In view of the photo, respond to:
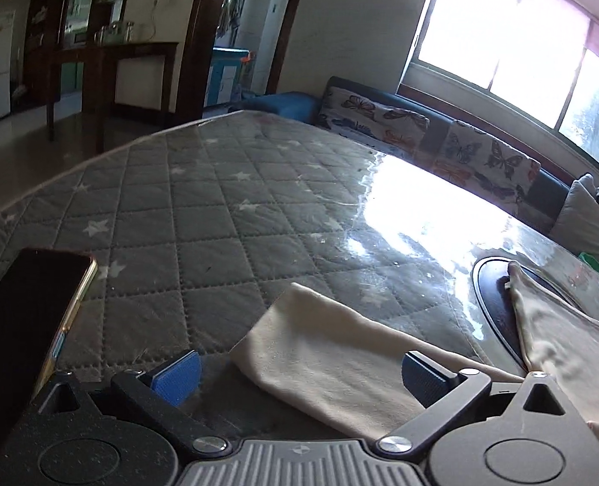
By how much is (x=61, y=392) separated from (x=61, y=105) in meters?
4.139

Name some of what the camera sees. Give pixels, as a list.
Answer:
- dark phone [13, 318]
- bright window [515, 40]

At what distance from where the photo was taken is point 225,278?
0.225 meters

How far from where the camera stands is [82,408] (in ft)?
0.194

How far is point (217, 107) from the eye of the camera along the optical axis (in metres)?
3.083

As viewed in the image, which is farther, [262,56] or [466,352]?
[262,56]

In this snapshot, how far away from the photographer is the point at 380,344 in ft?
0.627

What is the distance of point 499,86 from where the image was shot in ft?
6.852

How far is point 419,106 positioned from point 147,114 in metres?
2.201

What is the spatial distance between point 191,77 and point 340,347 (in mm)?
2699

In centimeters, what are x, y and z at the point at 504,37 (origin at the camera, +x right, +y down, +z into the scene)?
(169.6, -180.5, 185.0)

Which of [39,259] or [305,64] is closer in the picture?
[39,259]

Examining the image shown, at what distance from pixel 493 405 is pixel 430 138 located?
6.276 feet

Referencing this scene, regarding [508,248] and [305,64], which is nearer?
[508,248]

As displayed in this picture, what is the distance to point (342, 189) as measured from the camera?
1.324 ft

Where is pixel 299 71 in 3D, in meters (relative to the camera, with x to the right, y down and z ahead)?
(-0.005, -1.165, 1.941)

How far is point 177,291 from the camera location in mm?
204

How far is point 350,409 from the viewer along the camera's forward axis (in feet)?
0.504
